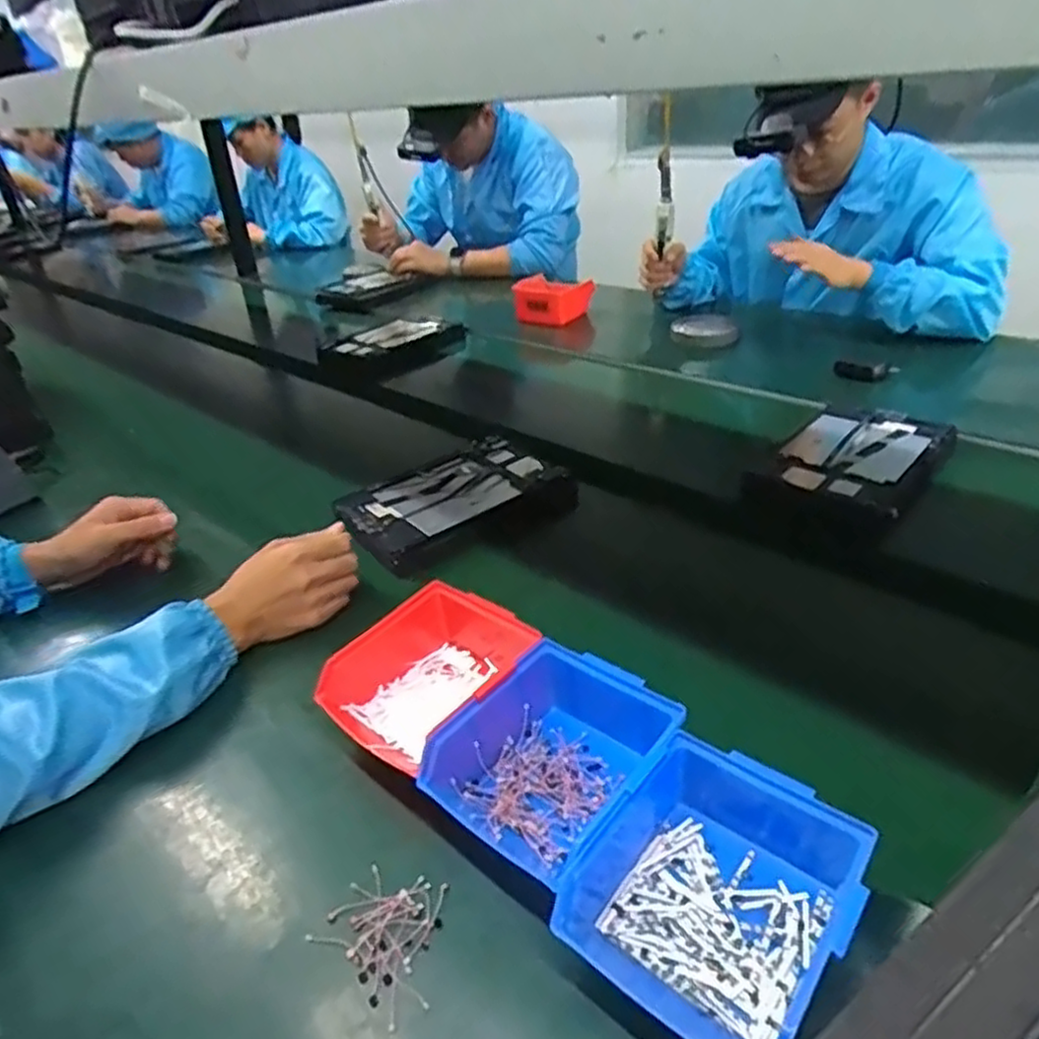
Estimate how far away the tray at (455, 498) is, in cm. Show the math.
Edge pixels: (362, 548), (563, 469)
True size ≈ 25.4 cm
Apparent size = √((563 − 362)² + (548 − 469)²) = 216 px
Focal length ≈ 720 px
Distance = focal length × true size ÷ apparent size = 720 × 25.4 ÷ 216 = 84.7 cm
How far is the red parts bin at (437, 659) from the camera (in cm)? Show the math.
Edge pixels: (481, 597), (352, 741)
True size ≈ 15.2 cm
Apparent size = √((481 − 352)² + (741 − 597)²) = 193 px
Distance = focal length × true size ÷ apparent size = 720 × 15.2 ÷ 193 = 56.7 cm
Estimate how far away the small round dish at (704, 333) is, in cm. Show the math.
Edge pixels: (670, 330), (739, 330)
True size ≈ 12.3 cm
Apparent size = 739 − 670 = 69 px
Distance = focal length × true size ÷ apparent size = 720 × 12.3 ÷ 69 = 128.3 cm
